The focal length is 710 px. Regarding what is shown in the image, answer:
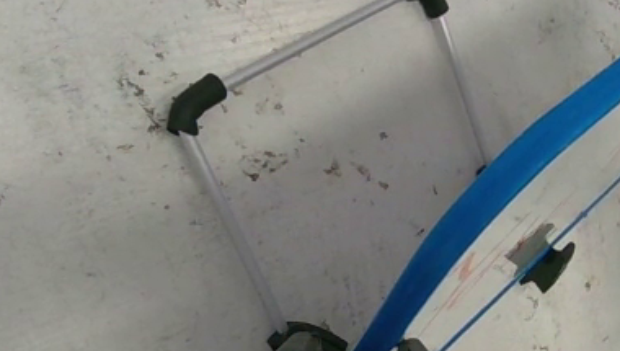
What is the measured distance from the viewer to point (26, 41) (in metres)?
0.24

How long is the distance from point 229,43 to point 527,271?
0.21 meters

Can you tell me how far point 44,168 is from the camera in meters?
0.24

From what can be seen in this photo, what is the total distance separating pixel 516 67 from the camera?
0.39 m

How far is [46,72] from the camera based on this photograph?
0.24 m

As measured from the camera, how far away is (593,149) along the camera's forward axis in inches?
16.78

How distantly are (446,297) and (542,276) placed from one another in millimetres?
74

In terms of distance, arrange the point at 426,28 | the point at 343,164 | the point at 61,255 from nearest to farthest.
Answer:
the point at 61,255
the point at 343,164
the point at 426,28

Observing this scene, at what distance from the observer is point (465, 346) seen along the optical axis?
1.159 feet

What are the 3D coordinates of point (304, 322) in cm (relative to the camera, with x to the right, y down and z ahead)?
(-0.2, 6.2, 29.5)

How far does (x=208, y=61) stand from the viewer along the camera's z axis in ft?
0.91

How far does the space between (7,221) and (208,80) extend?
0.09 m

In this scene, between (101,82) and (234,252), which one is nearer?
(101,82)

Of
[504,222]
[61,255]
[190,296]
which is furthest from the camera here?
[504,222]

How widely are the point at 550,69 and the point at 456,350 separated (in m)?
0.17

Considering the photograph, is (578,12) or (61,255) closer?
(61,255)

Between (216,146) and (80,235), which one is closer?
(80,235)

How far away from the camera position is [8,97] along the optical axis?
236 mm

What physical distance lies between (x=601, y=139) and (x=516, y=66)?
0.09m

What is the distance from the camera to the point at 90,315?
244mm

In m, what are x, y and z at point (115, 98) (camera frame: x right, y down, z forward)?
(-0.066, -0.025, 0.255)

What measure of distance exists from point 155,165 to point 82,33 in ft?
0.16

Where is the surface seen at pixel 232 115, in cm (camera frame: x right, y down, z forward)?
(-2.9, -2.2, 28.2)
